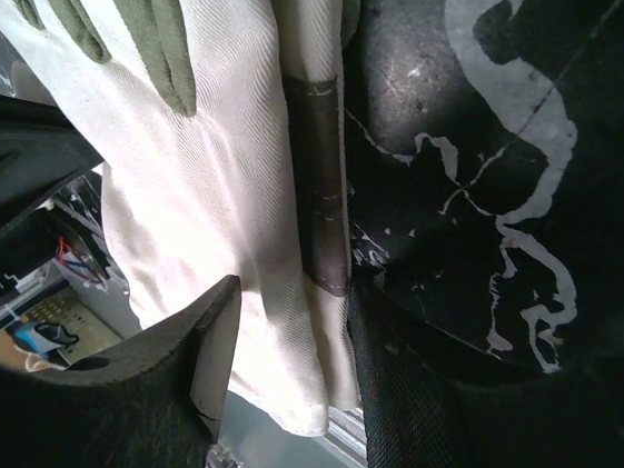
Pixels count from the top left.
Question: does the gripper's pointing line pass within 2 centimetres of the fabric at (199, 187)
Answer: no

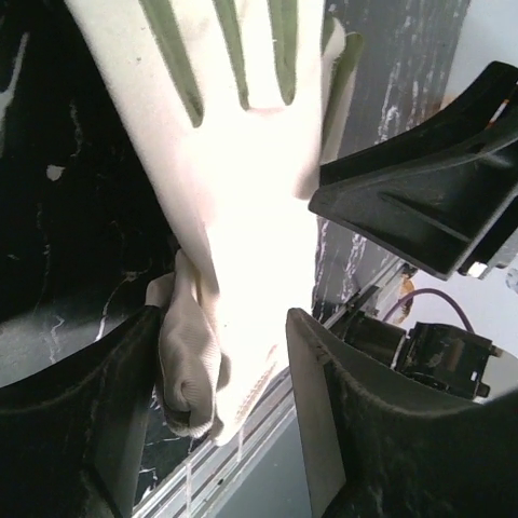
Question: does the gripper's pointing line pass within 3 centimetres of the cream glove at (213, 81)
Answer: no

